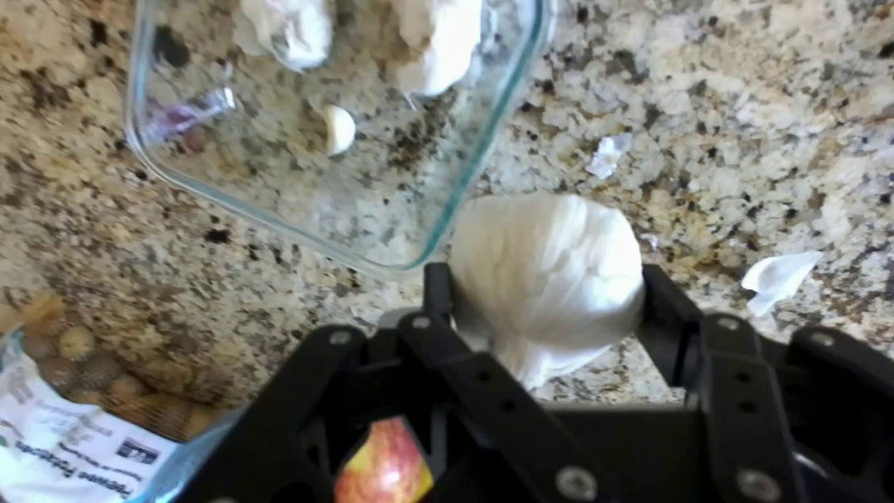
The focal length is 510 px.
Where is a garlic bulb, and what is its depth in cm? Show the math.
Location: (544, 273)
Edges: (539, 191), (552, 378)
Size in the image = √((552 - 539)² + (378 - 191)²) = 187 px
True size ≈ 5.2 cm
Depth = focal length × true size / size in the image = 510 × 5.2 / 187 = 14.2 cm
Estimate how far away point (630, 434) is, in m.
0.090
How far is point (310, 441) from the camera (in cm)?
8.8
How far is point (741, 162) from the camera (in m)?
0.278
